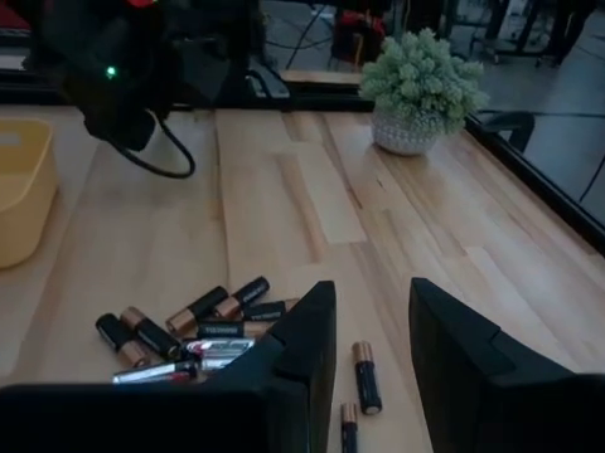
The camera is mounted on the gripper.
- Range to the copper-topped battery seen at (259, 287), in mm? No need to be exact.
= 323
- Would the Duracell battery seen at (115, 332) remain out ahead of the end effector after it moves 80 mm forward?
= yes
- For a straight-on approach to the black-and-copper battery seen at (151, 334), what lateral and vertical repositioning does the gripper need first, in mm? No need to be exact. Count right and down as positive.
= [-128, 109]
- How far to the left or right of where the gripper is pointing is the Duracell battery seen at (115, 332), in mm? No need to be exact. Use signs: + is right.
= -151
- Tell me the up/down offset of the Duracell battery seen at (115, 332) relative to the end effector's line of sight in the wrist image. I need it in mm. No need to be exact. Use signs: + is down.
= 106
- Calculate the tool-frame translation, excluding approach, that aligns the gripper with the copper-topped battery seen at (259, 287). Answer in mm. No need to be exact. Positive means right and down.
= [-63, 101]
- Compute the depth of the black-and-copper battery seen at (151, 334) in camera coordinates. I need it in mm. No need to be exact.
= 277
